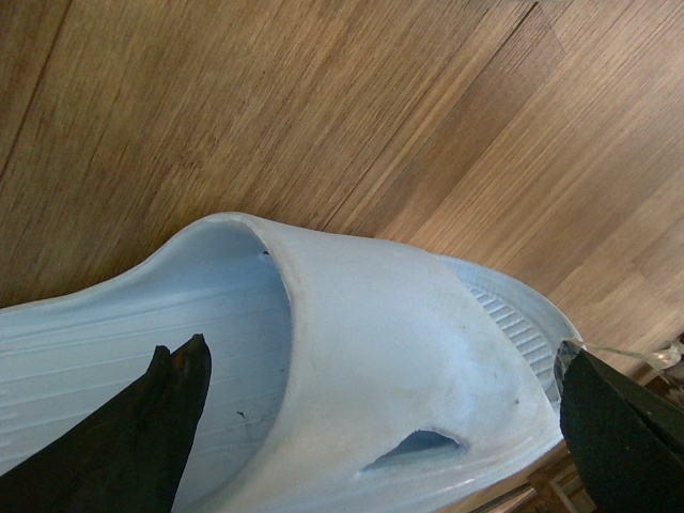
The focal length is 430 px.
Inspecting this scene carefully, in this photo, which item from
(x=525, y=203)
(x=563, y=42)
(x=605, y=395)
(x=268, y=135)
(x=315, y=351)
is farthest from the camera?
(x=525, y=203)

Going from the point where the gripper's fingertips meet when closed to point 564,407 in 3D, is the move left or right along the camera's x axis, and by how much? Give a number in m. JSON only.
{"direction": "right", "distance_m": 0.041}

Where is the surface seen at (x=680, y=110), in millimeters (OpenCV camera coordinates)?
(198, -89, 247)

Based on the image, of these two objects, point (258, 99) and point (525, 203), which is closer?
point (258, 99)

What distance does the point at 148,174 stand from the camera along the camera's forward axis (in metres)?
0.119

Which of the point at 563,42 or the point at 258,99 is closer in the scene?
the point at 258,99

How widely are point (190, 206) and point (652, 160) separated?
28.5 cm

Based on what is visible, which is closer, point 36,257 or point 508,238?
point 36,257

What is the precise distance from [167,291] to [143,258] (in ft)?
0.044

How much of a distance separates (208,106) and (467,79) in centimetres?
9.4

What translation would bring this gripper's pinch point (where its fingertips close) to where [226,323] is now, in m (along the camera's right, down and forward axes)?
(-0.049, 0.000, 0.048)

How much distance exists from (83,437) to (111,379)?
0.246ft

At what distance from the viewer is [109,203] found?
119mm

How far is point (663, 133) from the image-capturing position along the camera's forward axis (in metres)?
0.254

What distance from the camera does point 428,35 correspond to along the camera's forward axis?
0.135 metres

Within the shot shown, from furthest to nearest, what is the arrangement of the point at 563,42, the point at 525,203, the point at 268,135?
the point at 525,203, the point at 563,42, the point at 268,135

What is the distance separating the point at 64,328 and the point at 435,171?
14.5 cm

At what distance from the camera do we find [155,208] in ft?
0.414

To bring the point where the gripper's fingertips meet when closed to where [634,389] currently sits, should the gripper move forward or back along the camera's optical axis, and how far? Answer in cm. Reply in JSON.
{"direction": "back", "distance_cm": 2.1}

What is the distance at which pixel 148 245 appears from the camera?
13.2cm

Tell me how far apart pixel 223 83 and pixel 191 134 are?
16 mm

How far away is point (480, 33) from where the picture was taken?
0.144 metres

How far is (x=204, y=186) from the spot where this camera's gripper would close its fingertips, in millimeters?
73

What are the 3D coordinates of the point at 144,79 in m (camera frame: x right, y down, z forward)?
(-0.048, -0.045, 0.104)

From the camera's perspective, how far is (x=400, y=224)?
18.6cm

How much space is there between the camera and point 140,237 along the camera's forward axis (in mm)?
129

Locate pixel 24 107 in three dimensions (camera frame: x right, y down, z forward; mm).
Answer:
(-73, -36, 97)
